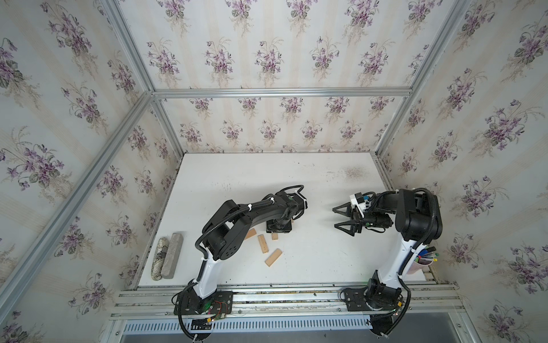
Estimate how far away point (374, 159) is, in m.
1.241
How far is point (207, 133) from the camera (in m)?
1.171
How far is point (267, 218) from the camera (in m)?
0.598
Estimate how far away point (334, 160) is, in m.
1.208
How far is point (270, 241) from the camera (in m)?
0.897
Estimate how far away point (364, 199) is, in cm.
77.4
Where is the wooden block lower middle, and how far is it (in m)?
(264, 247), 0.865 m
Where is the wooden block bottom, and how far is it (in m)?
(271, 259), 0.839 m
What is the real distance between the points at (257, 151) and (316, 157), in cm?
35.7
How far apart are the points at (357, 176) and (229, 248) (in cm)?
85.3
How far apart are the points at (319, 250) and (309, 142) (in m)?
0.619
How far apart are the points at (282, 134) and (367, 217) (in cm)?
63.3
